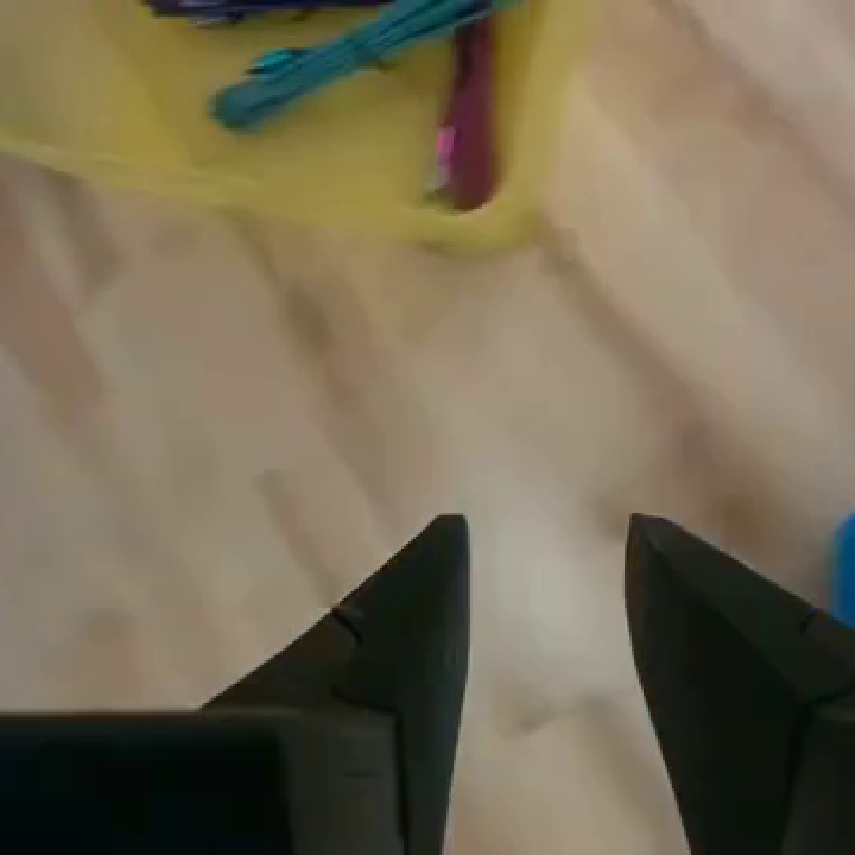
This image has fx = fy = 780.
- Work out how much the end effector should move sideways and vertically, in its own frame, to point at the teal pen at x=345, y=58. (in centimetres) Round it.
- Left by 7 centimetres, then up by 9 centimetres
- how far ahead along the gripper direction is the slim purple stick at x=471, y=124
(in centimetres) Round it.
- Around 26 centimetres
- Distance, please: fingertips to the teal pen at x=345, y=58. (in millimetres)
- Around 305 millimetres
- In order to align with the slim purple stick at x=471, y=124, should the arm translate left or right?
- Left
